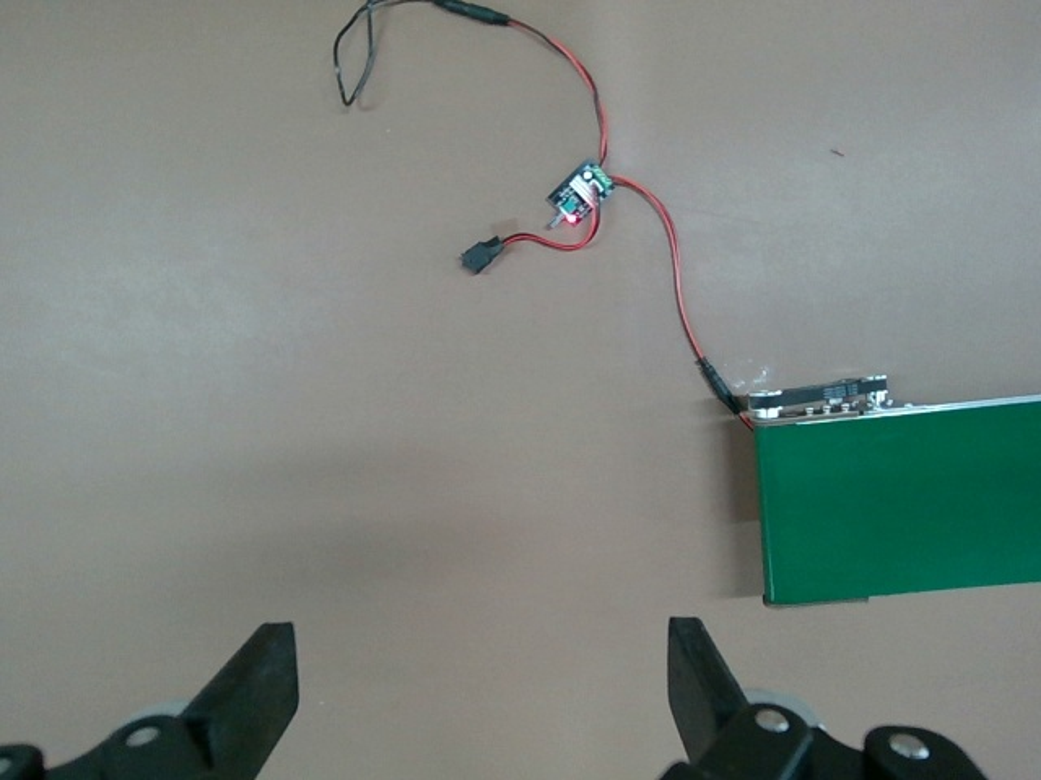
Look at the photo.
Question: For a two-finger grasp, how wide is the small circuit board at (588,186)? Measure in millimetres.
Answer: approximately 36 mm

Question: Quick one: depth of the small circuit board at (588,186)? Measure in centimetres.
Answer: approximately 54.4 cm

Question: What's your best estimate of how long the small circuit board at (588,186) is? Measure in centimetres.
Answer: approximately 6.1 cm

